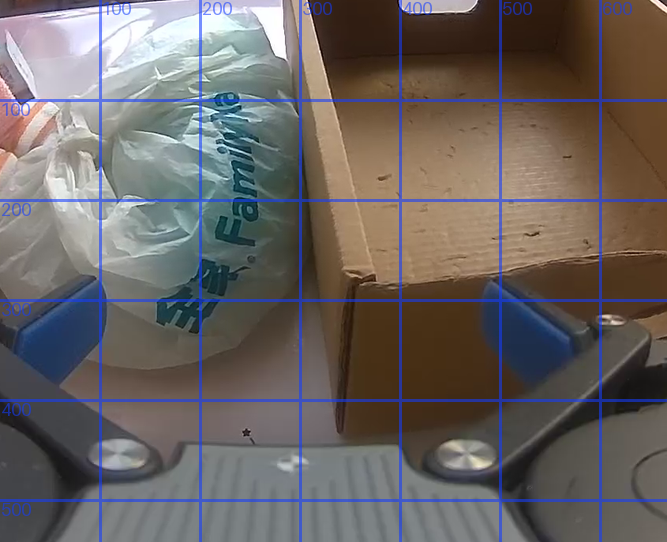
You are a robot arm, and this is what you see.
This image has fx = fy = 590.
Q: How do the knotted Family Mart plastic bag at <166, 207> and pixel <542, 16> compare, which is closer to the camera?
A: the knotted Family Mart plastic bag at <166, 207>
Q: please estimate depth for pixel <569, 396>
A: 7.4 cm
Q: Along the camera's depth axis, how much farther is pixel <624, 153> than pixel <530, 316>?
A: 32.4 cm
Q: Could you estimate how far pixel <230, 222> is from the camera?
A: 29.8 cm
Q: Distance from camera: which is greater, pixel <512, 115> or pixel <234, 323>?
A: pixel <512, 115>
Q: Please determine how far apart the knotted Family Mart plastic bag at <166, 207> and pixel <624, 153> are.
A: 35.5 cm
